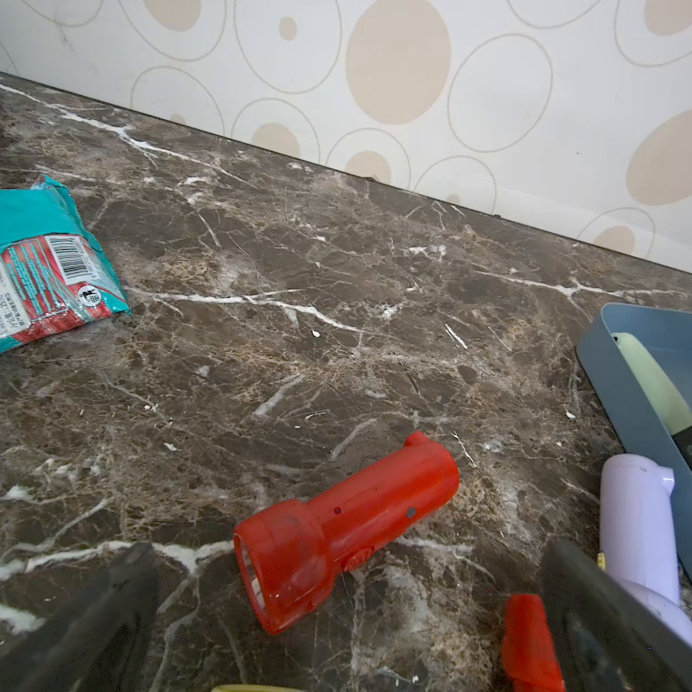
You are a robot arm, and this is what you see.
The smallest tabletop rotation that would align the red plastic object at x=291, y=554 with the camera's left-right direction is 31°.
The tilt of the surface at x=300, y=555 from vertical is 75°.
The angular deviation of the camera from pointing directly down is 40°.
